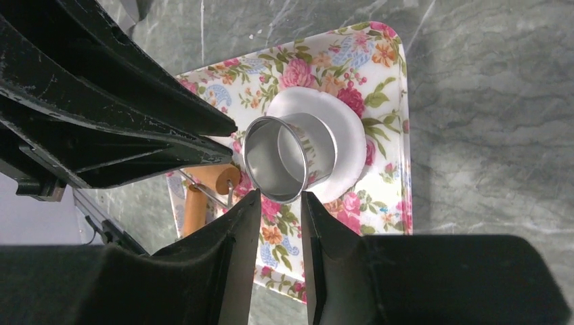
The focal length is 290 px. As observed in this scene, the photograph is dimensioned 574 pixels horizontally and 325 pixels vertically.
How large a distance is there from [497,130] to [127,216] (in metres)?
0.569

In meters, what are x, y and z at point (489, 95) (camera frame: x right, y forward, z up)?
(0.105, 0.154, 0.035)

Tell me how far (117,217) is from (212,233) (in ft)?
1.914

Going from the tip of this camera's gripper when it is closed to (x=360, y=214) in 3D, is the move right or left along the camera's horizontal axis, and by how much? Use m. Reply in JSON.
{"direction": "right", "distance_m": 0.056}

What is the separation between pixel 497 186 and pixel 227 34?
0.792ft

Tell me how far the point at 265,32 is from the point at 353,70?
0.088 meters

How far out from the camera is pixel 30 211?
0.665 meters

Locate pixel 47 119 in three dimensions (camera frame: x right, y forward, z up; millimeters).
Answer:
(-105, 124, 18)

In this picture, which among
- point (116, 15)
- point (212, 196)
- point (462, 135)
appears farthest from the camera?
point (116, 15)

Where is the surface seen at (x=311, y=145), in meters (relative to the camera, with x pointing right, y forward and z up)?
(0.013, 0.197, 0.011)

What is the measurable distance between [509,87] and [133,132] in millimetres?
186

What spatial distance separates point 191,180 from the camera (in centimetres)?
34.3

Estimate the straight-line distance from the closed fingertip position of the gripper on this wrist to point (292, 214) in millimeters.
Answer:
115

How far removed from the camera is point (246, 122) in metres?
0.271

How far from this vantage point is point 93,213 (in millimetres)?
665

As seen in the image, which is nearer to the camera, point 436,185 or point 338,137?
point 436,185

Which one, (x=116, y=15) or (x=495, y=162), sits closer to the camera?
(x=495, y=162)

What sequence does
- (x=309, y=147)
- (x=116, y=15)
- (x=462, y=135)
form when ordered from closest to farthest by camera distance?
(x=462, y=135) < (x=309, y=147) < (x=116, y=15)

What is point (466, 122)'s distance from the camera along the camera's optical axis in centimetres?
16.4

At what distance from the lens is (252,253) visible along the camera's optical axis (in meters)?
0.126

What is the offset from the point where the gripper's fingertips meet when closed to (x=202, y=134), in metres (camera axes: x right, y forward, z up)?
(-0.053, 0.042, 0.036)

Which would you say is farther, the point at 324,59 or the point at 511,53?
the point at 324,59

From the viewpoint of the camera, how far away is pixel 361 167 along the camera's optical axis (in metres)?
0.198

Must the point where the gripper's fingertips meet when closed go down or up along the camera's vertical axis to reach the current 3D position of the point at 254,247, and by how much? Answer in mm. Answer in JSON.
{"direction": "down", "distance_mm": 21}

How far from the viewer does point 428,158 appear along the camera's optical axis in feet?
0.591

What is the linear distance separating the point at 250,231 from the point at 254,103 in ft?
0.538

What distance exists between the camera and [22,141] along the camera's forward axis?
130 mm
